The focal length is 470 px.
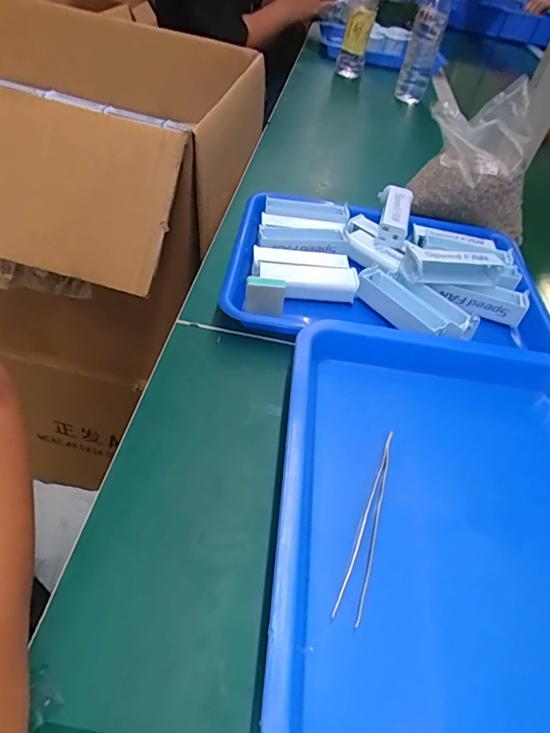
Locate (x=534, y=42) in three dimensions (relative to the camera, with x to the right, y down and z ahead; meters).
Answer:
(1.011, -1.263, 1.831)

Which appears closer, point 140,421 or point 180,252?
point 140,421

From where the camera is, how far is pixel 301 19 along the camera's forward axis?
1.419m

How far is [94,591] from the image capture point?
275 mm

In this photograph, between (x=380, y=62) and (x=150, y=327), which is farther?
(x=380, y=62)

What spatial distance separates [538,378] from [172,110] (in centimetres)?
57.6

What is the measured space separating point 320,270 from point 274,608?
1.102 feet

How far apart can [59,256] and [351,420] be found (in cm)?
35.6

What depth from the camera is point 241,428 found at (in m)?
0.369

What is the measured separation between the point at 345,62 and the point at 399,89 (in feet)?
0.627

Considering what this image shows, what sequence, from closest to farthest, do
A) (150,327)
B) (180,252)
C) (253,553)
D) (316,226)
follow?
1. (253,553)
2. (316,226)
3. (180,252)
4. (150,327)

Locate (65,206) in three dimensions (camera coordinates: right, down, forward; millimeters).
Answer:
(-227, -174, 509)

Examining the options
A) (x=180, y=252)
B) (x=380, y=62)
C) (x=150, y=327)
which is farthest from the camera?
(x=380, y=62)

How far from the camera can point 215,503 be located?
32.3 cm

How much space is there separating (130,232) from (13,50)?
1.730ft

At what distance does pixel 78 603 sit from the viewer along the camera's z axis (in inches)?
10.64

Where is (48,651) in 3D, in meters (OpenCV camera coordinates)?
(-0.121, 0.153, 0.251)

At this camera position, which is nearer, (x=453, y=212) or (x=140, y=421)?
(x=140, y=421)

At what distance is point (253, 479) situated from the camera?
0.340 meters

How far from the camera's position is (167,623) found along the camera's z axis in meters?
0.270

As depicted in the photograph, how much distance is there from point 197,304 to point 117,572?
16.83 inches

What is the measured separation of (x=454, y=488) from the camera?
423 millimetres

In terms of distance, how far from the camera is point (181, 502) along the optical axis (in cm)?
32.0
